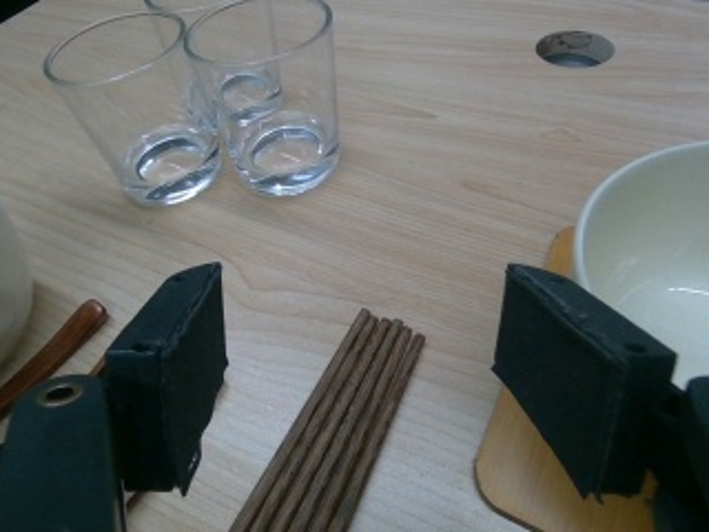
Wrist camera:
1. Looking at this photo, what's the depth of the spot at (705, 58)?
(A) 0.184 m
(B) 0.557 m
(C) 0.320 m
(C)
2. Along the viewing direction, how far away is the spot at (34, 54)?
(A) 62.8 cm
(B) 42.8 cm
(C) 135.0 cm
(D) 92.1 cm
(B)
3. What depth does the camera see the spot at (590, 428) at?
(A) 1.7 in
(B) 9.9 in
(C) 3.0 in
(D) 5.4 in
(C)
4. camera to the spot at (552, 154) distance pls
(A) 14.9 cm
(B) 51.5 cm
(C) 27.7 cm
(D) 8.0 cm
(C)
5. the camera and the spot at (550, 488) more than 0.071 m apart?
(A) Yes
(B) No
(A)
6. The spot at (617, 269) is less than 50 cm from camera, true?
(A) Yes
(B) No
(A)
